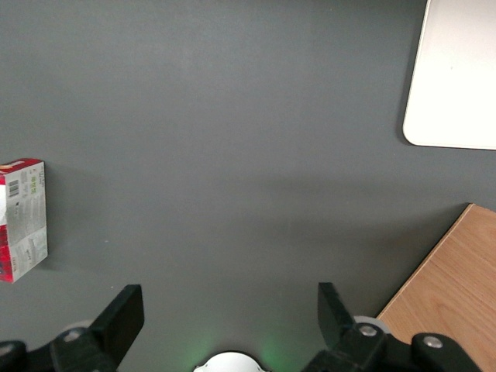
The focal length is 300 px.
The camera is 0.568 meters above the tabletop.
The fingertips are 0.427 meters off the tabletop.
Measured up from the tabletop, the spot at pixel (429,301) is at 0.087 meters.
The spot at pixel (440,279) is 0.074 meters above the tabletop.
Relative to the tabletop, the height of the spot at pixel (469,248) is 0.073 meters.
